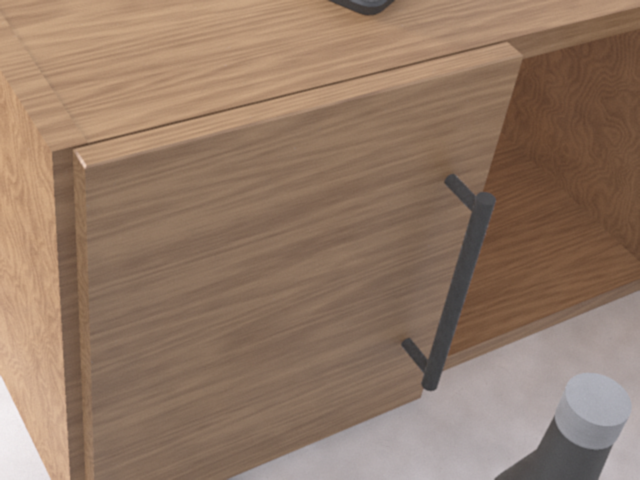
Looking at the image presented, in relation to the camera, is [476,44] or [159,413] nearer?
[476,44]

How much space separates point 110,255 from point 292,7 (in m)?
0.171

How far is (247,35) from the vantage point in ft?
1.802

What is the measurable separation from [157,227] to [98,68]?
0.081 meters

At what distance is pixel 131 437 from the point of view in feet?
1.994

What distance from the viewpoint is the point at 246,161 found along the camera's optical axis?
0.510 m

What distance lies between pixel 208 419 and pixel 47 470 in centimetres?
12.2

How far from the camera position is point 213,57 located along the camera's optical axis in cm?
53.1

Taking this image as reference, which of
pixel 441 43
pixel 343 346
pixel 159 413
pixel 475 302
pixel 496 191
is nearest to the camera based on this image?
pixel 441 43

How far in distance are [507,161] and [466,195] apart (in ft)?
1.230

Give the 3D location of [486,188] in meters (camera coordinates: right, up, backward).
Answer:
(0.143, 0.044, -0.925)

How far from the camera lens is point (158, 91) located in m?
0.505

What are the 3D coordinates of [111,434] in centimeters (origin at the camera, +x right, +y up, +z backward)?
(-11.5, -10.7, -59.6)

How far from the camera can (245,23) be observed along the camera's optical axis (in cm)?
55.7

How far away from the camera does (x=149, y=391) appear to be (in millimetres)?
588

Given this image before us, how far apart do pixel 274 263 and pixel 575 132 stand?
41.9 centimetres

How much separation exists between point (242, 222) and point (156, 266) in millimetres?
48

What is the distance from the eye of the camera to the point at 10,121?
51.2 cm

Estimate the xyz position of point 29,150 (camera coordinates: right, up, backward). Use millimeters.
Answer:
(-133, 41, -496)

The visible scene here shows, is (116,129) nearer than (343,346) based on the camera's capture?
Yes

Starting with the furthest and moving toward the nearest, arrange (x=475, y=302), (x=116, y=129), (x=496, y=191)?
1. (x=496, y=191)
2. (x=475, y=302)
3. (x=116, y=129)

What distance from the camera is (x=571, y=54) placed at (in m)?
0.881

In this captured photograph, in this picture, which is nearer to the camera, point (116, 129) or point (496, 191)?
point (116, 129)
